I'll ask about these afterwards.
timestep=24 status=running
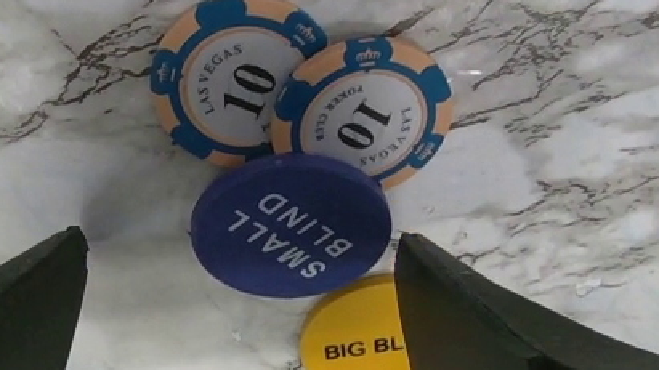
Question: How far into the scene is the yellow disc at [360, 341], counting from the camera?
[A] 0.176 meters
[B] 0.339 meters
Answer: [A]

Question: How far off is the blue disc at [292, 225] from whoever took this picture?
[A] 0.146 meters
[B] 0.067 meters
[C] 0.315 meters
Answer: [A]

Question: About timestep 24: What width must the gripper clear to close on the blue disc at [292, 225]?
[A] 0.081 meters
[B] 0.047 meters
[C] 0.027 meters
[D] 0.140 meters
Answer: [B]

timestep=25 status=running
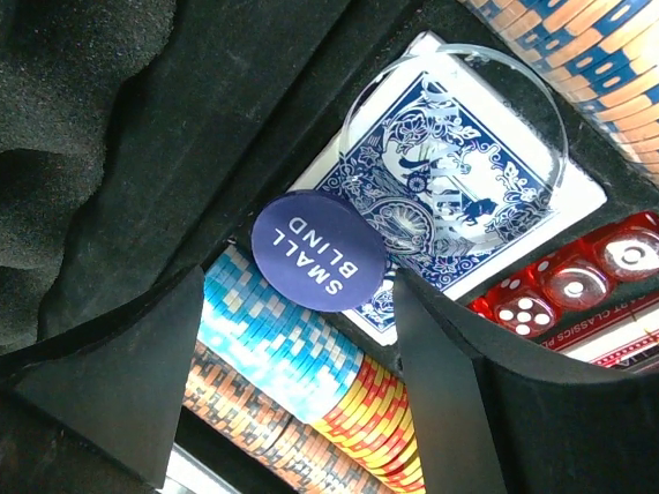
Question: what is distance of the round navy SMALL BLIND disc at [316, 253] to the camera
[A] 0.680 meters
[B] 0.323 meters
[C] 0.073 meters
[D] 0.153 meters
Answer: [D]

